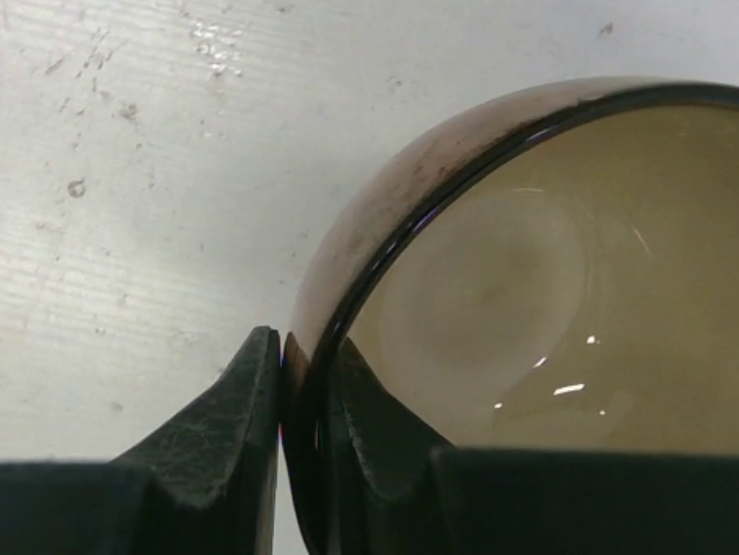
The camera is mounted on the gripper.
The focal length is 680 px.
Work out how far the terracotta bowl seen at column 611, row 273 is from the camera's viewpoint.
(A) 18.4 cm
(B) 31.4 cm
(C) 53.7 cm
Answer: (A)
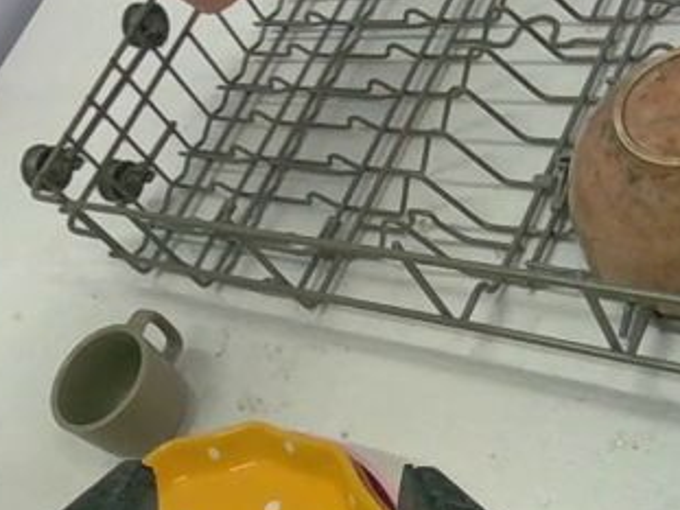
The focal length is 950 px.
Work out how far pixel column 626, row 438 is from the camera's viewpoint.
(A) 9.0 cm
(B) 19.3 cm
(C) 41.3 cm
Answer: (C)
